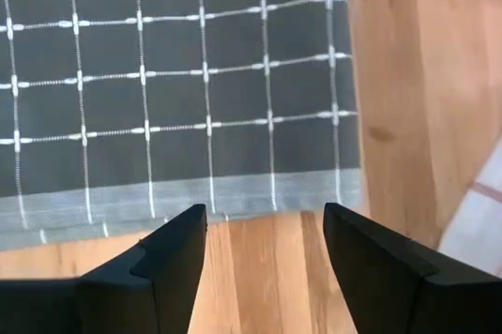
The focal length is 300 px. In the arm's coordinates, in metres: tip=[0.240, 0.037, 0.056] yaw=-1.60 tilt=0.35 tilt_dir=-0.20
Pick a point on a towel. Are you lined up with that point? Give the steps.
Towel: pixel (145, 118)
Going straight down, the gripper lands at: (250, 196)
Error right in the image ≈ -0.059 m
Error up in the image ≈ 0.044 m
Image right, in the arm's axes = (cos(yaw), sin(yaw)) = (cos(-1.60), sin(-1.60)) = (-0.029, -1.000)
Image up, in the arm's axes = (-sin(yaw), cos(yaw)) = (1.000, -0.029)
Move = error right × image right + error up × image up = -0.059 × (-0.029, -1.000) + 0.044 × (1.000, -0.029) = (0.046, 0.058) m
Goal = tip + move = (0.240, 0.037) + (0.046, 0.058) = (0.286, 0.095) m
Length of the move = √(0.046² + 0.058²) = 0.074 m
Lined up (within 0.02 m)? 0.074 ≥ 0.02, so no
